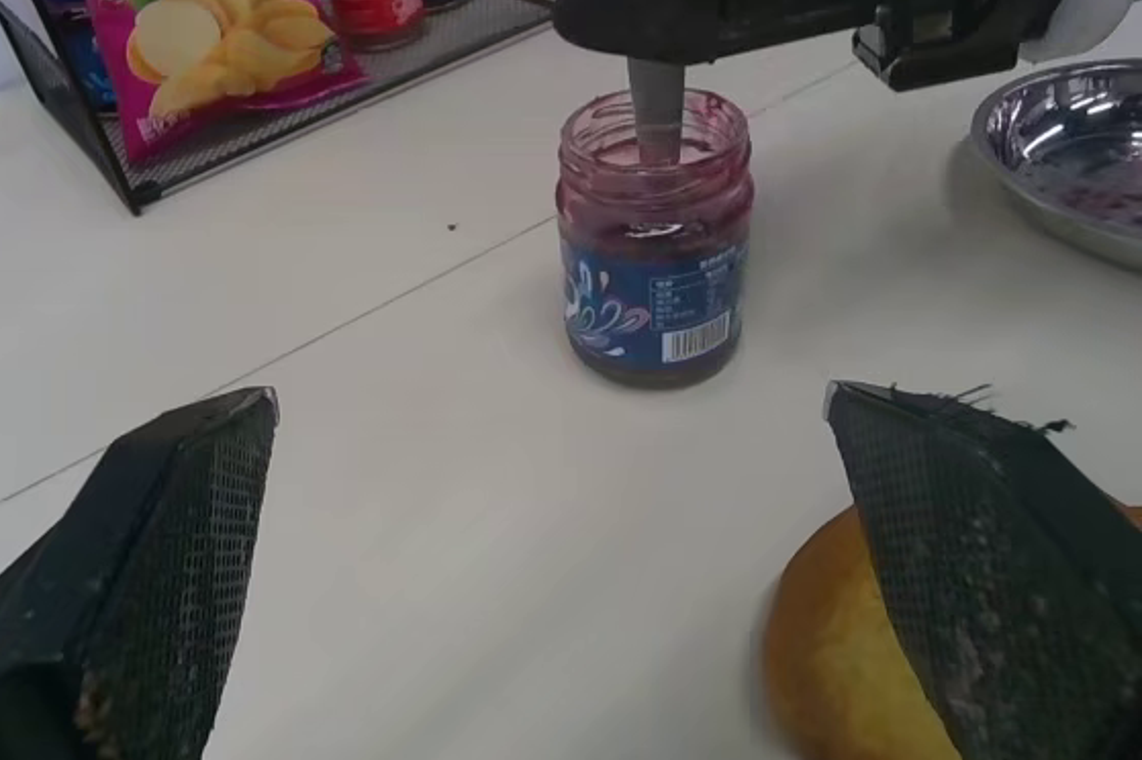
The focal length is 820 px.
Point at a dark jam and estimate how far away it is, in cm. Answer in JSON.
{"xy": [622, 191], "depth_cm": 21.8}
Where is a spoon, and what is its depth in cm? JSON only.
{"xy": [654, 107], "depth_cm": 22.9}
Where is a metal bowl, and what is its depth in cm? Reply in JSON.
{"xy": [1073, 150], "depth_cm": 32.0}
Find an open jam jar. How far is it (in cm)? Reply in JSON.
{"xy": [654, 235], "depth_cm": 22.2}
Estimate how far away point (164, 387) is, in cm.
29.9
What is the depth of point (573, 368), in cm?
27.6
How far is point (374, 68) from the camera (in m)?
0.493
